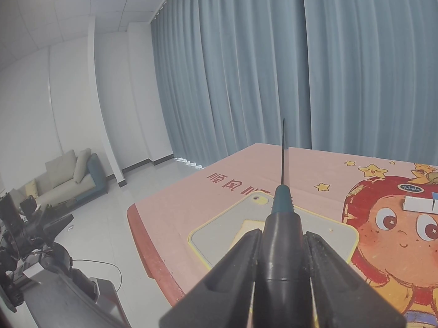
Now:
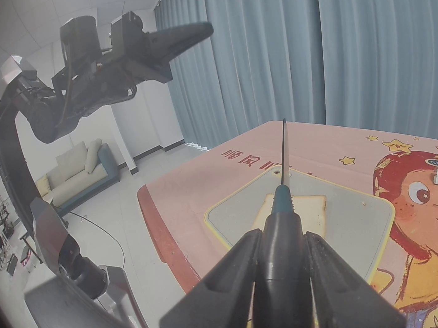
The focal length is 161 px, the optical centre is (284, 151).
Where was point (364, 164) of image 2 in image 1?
[337, 191]
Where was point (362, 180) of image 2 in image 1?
[333, 206]
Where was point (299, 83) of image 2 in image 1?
[286, 105]
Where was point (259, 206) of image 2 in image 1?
[236, 231]
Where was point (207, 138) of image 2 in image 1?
[197, 154]
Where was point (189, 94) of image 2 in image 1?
[180, 109]
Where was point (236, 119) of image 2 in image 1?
[226, 137]
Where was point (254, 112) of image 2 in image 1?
[243, 132]
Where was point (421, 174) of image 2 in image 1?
[391, 200]
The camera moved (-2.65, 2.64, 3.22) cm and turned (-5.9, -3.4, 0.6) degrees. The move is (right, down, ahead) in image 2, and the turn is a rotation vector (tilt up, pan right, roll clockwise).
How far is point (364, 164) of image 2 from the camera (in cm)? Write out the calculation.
Same point in image 1: (337, 191)
Lens distortion: too large to triangulate
Depth ≈ 32.5 cm
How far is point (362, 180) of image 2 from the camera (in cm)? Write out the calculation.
Same point in image 1: (333, 206)
Lens distortion: too large to triangulate
Depth ≈ 28.2 cm
